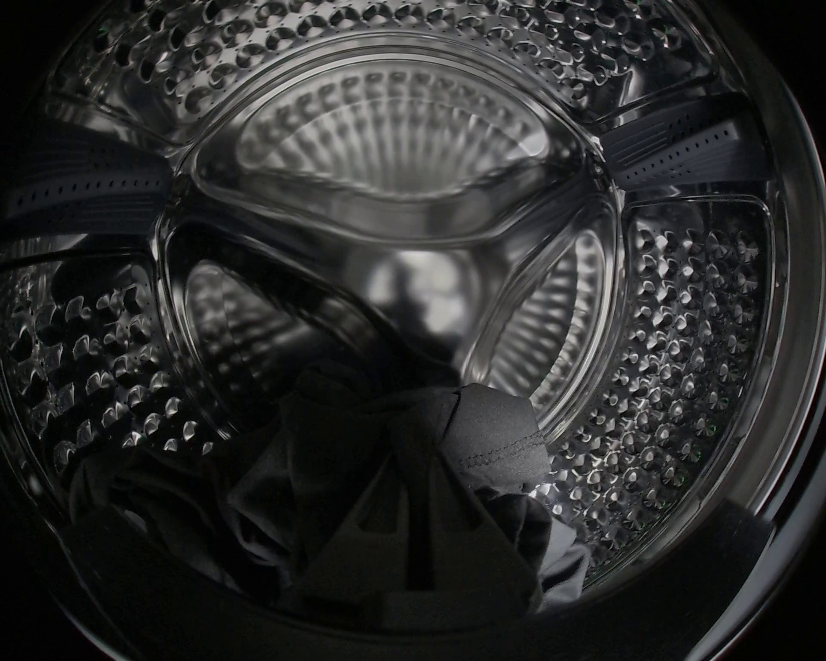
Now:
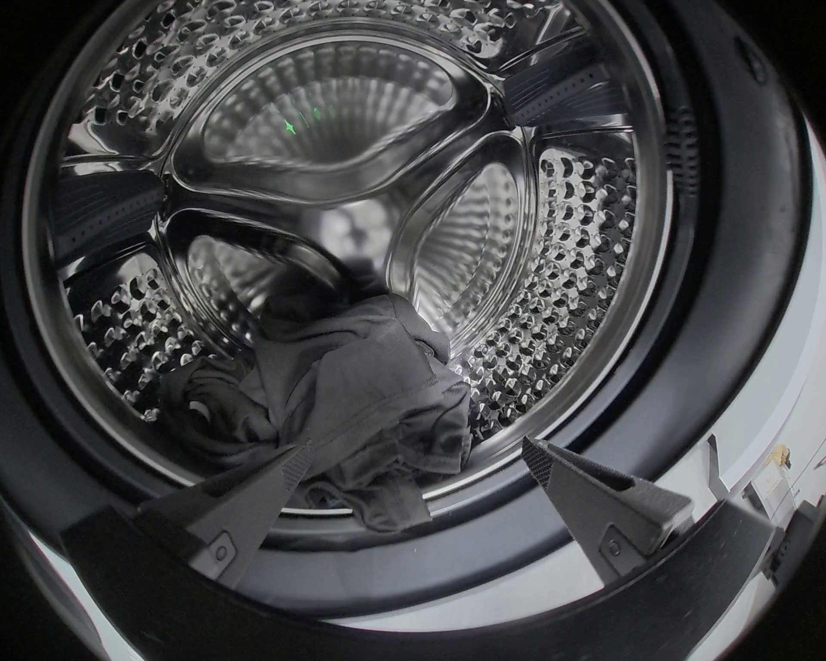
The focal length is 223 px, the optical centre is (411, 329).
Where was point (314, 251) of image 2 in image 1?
[356, 313]
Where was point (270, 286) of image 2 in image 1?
[283, 351]
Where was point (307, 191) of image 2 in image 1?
[358, 227]
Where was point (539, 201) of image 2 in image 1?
[630, 279]
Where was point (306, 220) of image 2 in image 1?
[352, 267]
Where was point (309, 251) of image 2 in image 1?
[348, 312]
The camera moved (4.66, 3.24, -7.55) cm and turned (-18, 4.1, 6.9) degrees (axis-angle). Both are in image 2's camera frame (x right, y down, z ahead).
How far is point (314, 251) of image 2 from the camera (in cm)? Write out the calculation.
Same point in image 1: (356, 313)
Lens distortion: too large to triangulate
Depth ≈ 21.8 cm
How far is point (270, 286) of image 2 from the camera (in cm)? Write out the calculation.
Same point in image 1: (283, 351)
Lens distortion: too large to triangulate
Depth ≈ 23.9 cm
